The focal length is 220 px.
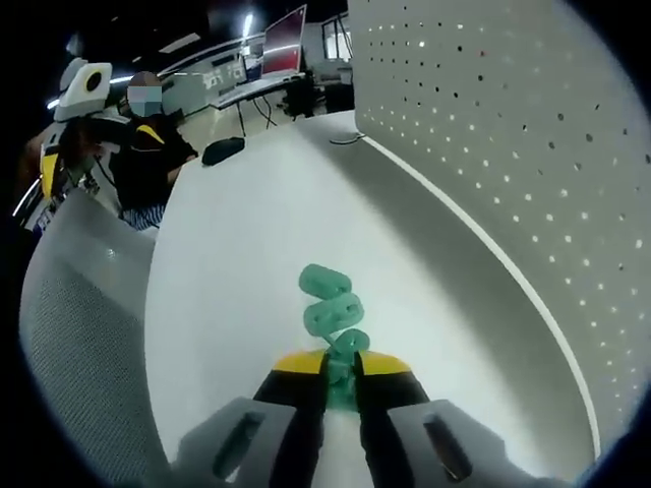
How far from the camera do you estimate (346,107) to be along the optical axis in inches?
85.77

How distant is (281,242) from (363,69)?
28.8 cm

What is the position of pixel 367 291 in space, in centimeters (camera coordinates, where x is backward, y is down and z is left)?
(-17.2, 3.4, -2.3)

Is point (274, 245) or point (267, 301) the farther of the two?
point (274, 245)

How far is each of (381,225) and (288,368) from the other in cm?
17.0

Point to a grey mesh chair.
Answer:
(71,336)

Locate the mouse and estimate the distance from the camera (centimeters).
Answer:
(222,150), 36.2 centimeters

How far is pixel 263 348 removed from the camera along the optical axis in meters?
0.15

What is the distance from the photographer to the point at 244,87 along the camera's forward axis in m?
0.52

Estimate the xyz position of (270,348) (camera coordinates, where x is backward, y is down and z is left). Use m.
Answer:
(-0.146, 0.075, 0.053)

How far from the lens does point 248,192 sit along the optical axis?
0.907 feet

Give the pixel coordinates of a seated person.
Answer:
(153, 153)

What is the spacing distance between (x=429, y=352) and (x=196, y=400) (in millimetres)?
190

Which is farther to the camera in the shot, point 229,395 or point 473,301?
point 473,301

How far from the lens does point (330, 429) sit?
107mm

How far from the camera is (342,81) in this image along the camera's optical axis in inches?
87.90

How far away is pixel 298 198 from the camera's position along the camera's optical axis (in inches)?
10.04

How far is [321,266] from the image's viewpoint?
179 mm

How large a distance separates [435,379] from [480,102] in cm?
22.8

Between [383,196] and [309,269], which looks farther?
[383,196]
